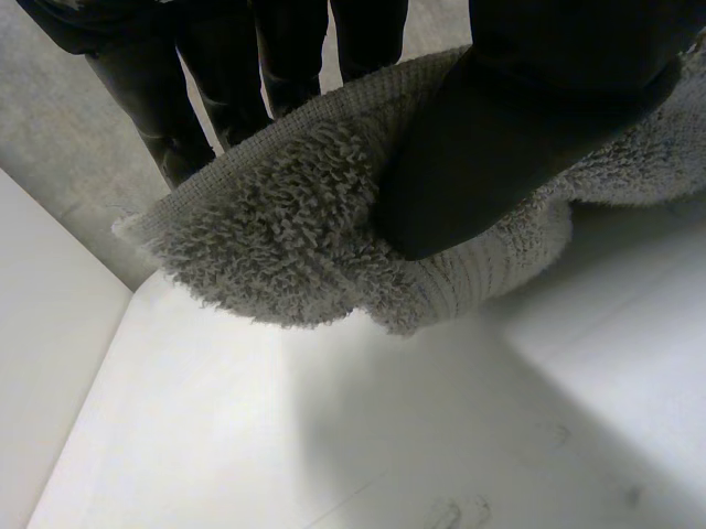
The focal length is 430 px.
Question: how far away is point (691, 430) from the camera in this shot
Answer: Somewhere near 11.7 cm.

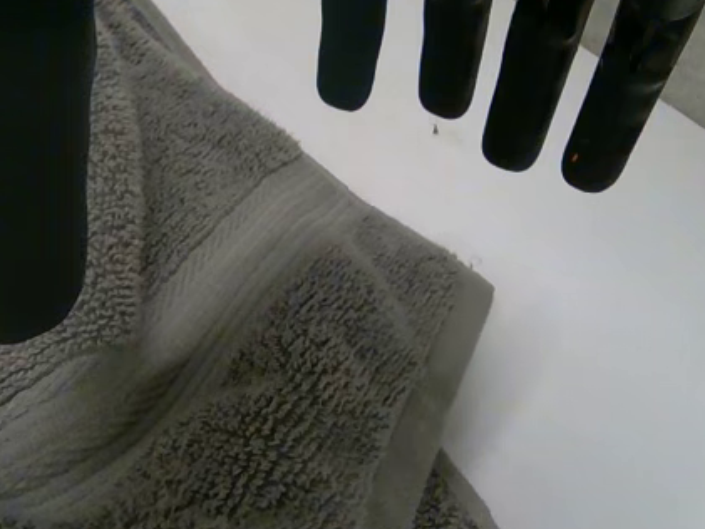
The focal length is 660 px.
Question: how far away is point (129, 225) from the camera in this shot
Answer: Somewhere near 17.7 cm.

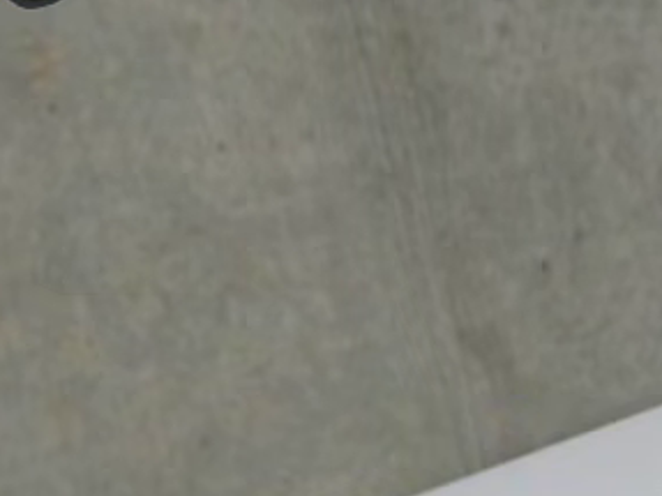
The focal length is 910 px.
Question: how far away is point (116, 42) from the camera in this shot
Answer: Somewhere near 66.8 cm.

